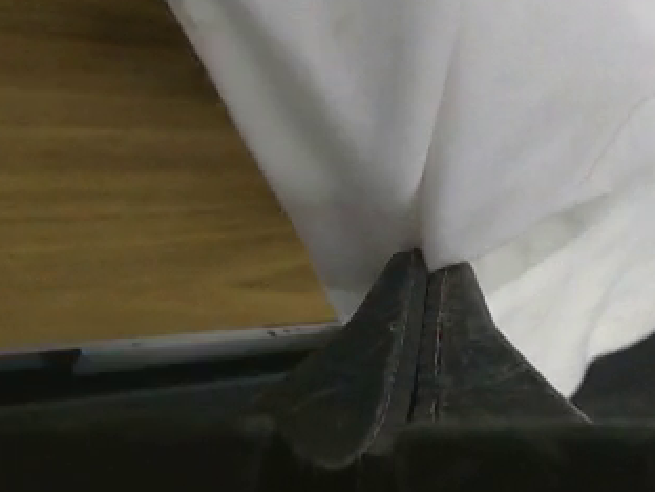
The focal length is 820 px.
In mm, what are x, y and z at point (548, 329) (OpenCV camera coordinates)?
(72, 27, 262)

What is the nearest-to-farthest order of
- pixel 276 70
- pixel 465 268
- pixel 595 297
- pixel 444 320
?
pixel 444 320 → pixel 465 268 → pixel 276 70 → pixel 595 297

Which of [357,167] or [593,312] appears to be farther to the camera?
[593,312]

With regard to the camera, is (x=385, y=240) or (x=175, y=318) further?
(x=175, y=318)

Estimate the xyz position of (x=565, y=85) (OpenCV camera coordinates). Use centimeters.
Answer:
(5.9, -4.0, 19.6)

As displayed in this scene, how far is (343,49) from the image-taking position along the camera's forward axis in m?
0.160

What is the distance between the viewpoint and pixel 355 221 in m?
0.168

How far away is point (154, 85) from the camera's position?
0.172 meters

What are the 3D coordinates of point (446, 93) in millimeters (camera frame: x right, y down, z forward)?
(27, -34, 181)

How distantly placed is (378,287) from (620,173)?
4.78 inches

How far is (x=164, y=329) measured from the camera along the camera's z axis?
22.2cm

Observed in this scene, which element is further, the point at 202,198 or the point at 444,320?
the point at 202,198

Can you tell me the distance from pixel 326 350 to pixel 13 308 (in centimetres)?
12.0

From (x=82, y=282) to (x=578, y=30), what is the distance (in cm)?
13.1

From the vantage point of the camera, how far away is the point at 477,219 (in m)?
0.196

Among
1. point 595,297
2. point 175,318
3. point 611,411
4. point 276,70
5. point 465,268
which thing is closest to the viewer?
point 465,268

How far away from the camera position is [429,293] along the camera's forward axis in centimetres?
12.1

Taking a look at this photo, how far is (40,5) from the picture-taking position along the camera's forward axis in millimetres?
154

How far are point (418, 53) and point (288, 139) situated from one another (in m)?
0.032

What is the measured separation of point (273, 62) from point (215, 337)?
0.097m

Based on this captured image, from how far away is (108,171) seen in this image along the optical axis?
0.601ft

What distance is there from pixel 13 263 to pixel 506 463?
17.5 cm

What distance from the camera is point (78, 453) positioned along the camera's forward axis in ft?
0.119
